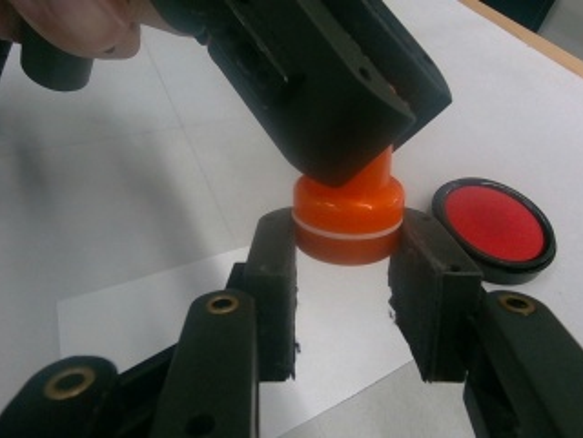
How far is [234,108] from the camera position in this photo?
0.276 metres

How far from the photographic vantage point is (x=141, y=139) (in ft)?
0.803

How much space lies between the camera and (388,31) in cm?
8.5

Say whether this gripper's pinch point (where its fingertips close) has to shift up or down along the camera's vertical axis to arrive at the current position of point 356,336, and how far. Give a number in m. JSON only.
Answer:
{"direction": "down", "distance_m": 0.043}

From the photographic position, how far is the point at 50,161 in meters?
0.225

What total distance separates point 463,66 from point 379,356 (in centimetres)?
30.5

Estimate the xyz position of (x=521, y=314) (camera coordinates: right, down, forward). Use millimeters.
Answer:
(39, 16, 65)

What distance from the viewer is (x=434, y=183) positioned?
246 millimetres

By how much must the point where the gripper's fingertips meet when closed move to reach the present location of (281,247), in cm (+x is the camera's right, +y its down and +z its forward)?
(-1.6, -0.3, -2.9)

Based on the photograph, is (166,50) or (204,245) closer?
(204,245)

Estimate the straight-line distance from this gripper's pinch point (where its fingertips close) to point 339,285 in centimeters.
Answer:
8.1

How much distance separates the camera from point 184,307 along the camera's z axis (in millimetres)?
174

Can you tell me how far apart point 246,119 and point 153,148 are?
0.213ft

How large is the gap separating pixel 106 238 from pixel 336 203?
145 mm

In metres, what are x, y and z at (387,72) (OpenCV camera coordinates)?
(0.021, -0.033, 0.087)

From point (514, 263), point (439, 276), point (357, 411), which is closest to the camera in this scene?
point (439, 276)

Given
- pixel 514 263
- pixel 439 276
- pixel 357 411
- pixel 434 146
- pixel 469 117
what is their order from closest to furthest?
pixel 439 276, pixel 357 411, pixel 514 263, pixel 434 146, pixel 469 117

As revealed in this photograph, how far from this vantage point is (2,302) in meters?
0.169

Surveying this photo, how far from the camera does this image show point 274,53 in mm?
70

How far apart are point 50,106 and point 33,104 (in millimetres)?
10

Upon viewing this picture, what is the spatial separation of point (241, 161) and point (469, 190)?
0.136 metres

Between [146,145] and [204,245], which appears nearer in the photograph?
[204,245]

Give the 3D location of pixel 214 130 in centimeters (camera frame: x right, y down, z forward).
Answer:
(-5.0, -5.7, 25.9)

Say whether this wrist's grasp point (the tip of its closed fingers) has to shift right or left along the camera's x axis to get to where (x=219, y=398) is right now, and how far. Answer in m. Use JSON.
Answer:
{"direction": "left", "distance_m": 0.023}

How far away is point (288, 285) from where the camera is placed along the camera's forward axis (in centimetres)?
7.5

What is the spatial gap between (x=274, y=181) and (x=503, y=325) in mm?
181

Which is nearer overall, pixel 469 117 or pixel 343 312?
pixel 343 312
